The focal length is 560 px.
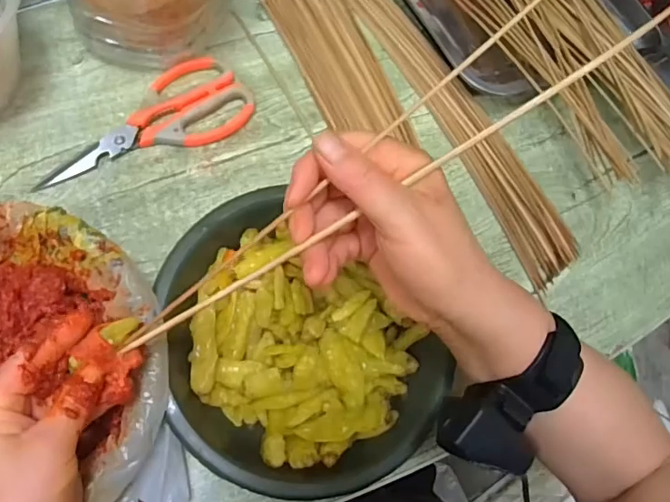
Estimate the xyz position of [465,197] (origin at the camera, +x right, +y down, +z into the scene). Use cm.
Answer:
(12.2, -4.7, 50.6)

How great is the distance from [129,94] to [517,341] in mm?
388

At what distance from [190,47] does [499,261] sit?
34.7 cm

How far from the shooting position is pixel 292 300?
1.297 feet

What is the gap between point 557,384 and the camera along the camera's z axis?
0.950 ft

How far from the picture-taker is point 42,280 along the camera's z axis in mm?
346

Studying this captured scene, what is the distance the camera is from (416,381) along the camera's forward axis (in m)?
0.398

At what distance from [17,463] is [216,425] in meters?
0.154

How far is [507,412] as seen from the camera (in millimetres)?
303

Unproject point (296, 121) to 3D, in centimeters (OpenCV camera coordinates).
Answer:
(-3.2, -11.6, 49.6)

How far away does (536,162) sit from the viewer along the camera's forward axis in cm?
54.9

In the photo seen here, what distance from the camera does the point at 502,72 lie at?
584mm

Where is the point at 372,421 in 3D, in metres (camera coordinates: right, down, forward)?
(0.030, 0.114, 0.370)

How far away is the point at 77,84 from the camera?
0.463 m

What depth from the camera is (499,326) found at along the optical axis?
28.6 centimetres

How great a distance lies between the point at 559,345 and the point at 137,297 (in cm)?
25.8
